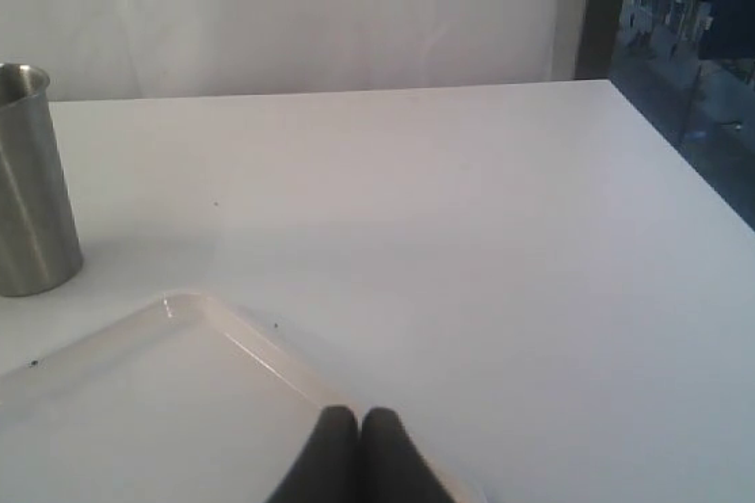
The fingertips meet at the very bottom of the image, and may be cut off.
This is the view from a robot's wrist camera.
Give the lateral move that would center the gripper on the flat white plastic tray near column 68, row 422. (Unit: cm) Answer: The side-to-side move that centers the gripper on the flat white plastic tray near column 68, row 422 is 14 cm left.
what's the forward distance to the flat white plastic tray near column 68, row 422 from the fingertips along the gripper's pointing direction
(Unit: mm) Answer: Measured along the approach axis, the fingertips are short of the flat white plastic tray near column 68, row 422 by 199 mm.
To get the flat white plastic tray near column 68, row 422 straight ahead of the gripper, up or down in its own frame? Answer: In the end effector's frame, the vertical direction toward the flat white plastic tray near column 68, row 422 is down.
